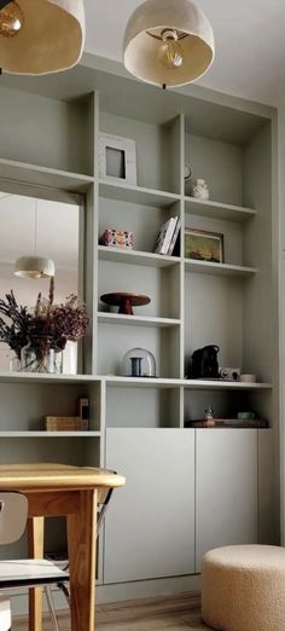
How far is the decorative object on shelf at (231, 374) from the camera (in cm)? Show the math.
Edge pixels: (219, 373), (240, 375)
Physical span ≈ 13.1 cm
Span in pixels = √((240 - 219)² + (375 - 373)²) = 21 px
Focal length ≈ 680 px
Distance from the camera = focal length × physical span / span in pixels = 680 × 13.1 / 21 = 424.2 cm
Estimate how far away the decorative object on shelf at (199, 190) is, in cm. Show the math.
Edge pixels: (200, 178), (200, 199)
Physical span ≈ 13.3 cm
Span in pixels = 199 - 178 = 21 px
Distance from the camera = focal length × physical span / span in pixels = 680 × 13.3 / 21 = 430.7 cm
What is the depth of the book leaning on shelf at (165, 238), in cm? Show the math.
Edge pixels: (174, 217), (162, 255)
Physical span ≈ 23.4 cm
Span in pixels = √((174 - 162)² + (255 - 217)²) = 40 px
Distance from the camera = focal length × physical span / span in pixels = 680 × 23.4 / 40 = 397.8 cm
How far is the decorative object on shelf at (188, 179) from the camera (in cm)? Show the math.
Edge pixels: (187, 165), (187, 195)
Physical span ≈ 19.0 cm
Span in pixels = 195 - 165 = 30 px
Distance from the camera = focal length × physical span / span in pixels = 680 × 19.0 / 30 = 430.7 cm
